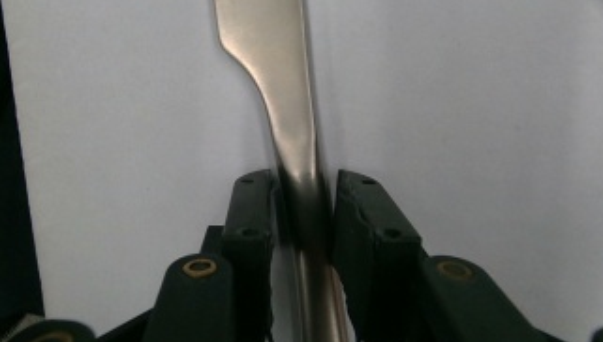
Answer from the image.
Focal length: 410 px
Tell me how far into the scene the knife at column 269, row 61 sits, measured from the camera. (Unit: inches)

3.4 inches

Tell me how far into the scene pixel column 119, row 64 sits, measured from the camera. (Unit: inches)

3.3 inches

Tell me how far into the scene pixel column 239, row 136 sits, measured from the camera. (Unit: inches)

3.5 inches

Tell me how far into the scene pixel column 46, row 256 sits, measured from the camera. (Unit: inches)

4.0 inches

